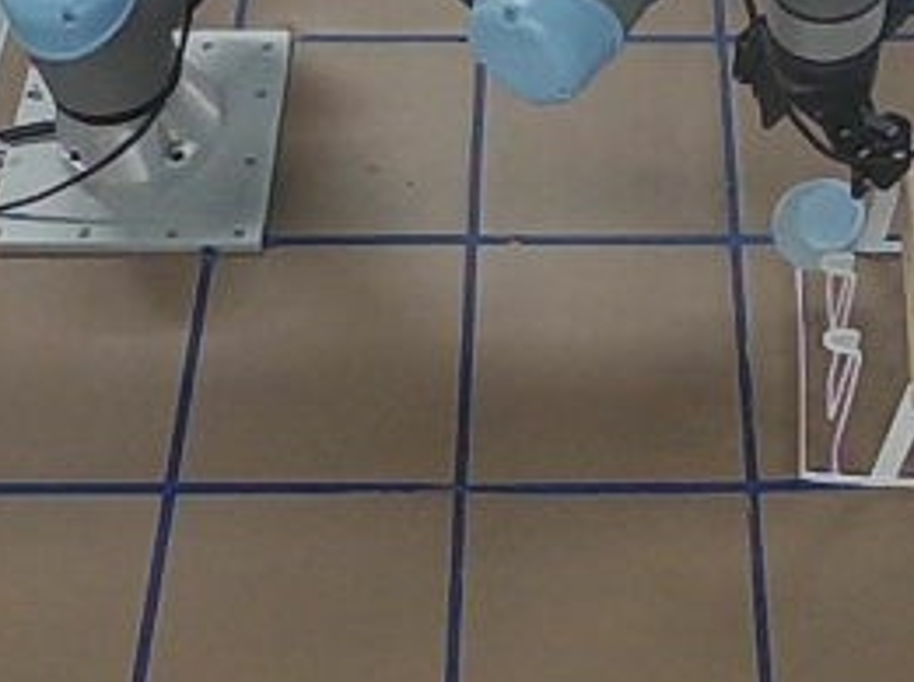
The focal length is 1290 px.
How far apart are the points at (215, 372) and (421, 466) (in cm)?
20.5
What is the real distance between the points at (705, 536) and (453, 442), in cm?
22.4
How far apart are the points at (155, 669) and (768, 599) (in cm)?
47.5
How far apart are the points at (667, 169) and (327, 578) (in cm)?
48.5
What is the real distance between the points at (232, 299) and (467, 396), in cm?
23.5
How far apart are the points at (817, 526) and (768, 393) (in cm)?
12.3
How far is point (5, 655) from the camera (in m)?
0.997
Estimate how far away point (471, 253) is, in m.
1.174
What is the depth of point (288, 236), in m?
1.184
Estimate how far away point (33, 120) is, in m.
1.224
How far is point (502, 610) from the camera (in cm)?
101.1
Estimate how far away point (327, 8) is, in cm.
131.3
